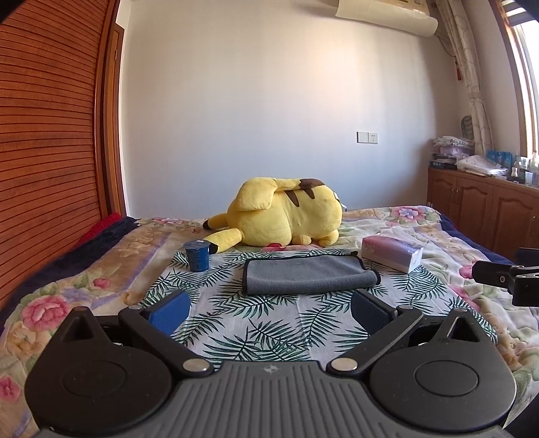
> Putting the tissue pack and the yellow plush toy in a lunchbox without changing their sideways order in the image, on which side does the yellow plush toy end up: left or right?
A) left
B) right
A
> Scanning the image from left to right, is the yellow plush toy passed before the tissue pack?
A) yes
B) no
A
